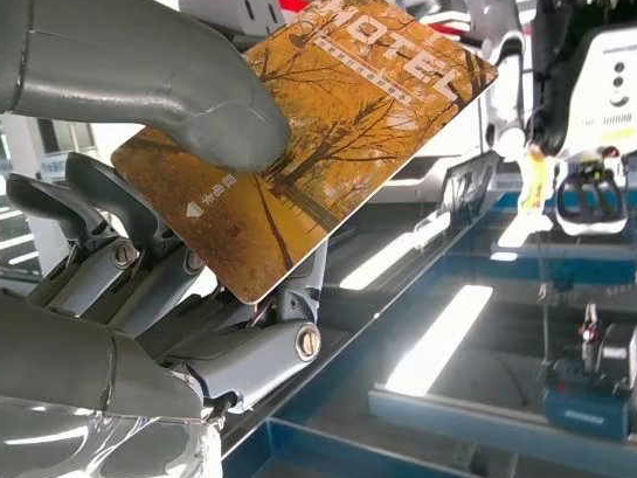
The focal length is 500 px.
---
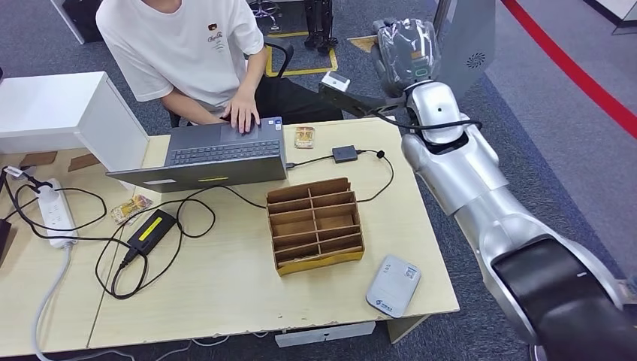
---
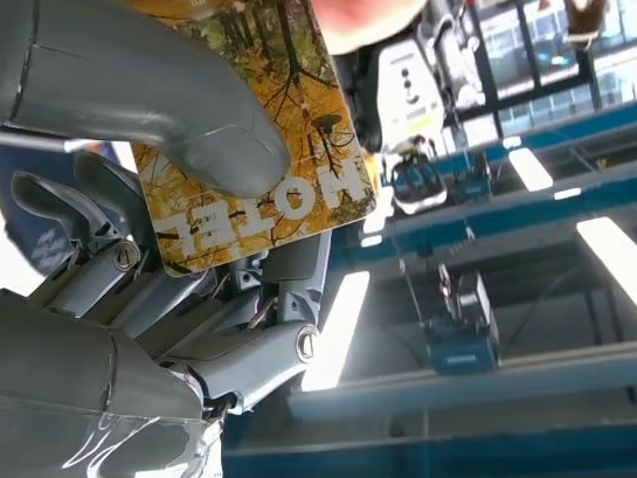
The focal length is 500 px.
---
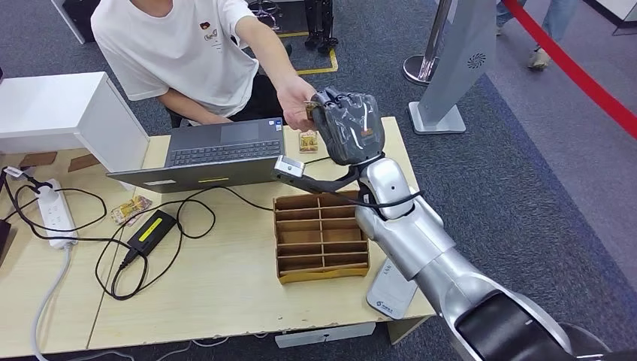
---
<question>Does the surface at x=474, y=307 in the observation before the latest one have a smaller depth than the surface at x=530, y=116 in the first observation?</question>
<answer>No</answer>
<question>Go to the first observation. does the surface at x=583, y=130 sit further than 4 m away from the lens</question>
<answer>No</answer>
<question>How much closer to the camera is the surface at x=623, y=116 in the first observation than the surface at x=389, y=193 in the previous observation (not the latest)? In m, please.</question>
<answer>0.55 m</answer>
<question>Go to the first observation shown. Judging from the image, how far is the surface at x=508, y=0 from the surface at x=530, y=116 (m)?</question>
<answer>0.39 m</answer>
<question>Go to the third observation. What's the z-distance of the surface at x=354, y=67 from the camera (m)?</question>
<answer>2.01 m</answer>
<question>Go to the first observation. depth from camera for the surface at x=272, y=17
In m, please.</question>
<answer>1.27 m</answer>
